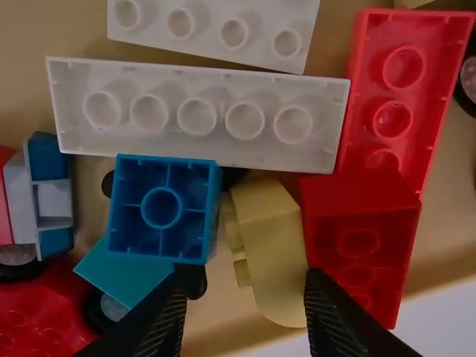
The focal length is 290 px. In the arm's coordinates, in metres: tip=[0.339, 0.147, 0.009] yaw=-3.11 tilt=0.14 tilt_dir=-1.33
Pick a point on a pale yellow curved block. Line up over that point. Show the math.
Pale yellow curved block: pixel (275, 253)
Spot straight below the gripper: (245, 286)
Offset right in the picture ≈ 0.008 m
Offset up in the picture ≈ 0.014 m
Picture right, in the arm's axes = (cos(yaw), sin(yaw)) = (cos(-3.11), sin(-3.11)) = (-1.000, -0.032)
Picture up, in the arm's axes = (-sin(yaw), cos(yaw)) = (0.032, -1.000)
Move = offset right × picture right + offset up × picture up = 0.008 × (-1.000, -0.032) + 0.014 × (0.032, -1.000) = (-0.008, -0.014) m
Goal = tip + move = (0.339, 0.147) + (-0.008, -0.014) = (0.331, 0.133) m
Length of the move = √((-0.008)² + (-0.014)²) = 0.016 m
Lined up to begin with (within 0.02 m)? 0.016 < 0.02, so yes
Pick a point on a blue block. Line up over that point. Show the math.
Blue block: pixel (162, 209)
Spot straight below the gripper: (245, 286)
Offset right in the picture ≈ -0.026 m
Offset up in the picture ≈ 0.026 m
Picture right, in the arm's axes = (cos(yaw), sin(yaw)) = (cos(-3.11), sin(-3.11)) = (-1.000, -0.032)
Picture up, in the arm's axes = (-sin(yaw), cos(yaw)) = (0.032, -1.000)
Move = offset right × picture right + offset up × picture up = -0.026 × (-1.000, -0.032) + 0.026 × (0.032, -1.000) = (0.027, -0.025) m
Goal = tip + move = (0.339, 0.147) + (0.027, -0.025) = (0.366, 0.122) m
Length of the move = √(0.027² + (-0.025)²) = 0.037 m
Lined up to begin with (within 0.02 m)? 0.037 ≥ 0.02, so no
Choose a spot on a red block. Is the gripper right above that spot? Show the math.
Red block: pixel (364, 246)
Spot straight below the gripper: (245, 286)
Offset right in the picture ≈ 0.036 m
Offset up in the picture ≈ 0.016 m
Picture right, in the arm's axes = (cos(yaw), sin(yaw)) = (cos(-3.11), sin(-3.11)) = (-1.000, -0.032)
Picture up, in the arm's axes = (-sin(yaw), cos(yaw)) = (0.032, -1.000)
Move = offset right × picture right + offset up × picture up = 0.036 × (-1.000, -0.032) + 0.016 × (0.032, -1.000) = (-0.035, -0.017) m
Goal = tip + move = (0.339, 0.147) + (-0.035, -0.017) = (0.304, 0.130) m
Length of the move = √((-0.035)² + (-0.017)²) = 0.039 m
Lined up (within 0.02 m)? 0.039 ≥ 0.02, so no
